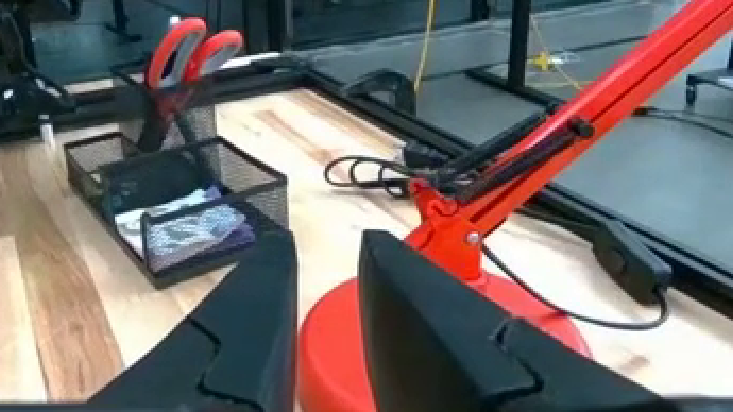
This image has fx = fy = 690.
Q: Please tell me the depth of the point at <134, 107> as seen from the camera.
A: 0.546m
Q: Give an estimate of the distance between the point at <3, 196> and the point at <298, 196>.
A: 0.257m
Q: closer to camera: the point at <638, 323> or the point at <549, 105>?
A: the point at <638, 323>
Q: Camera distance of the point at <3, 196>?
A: 0.559m
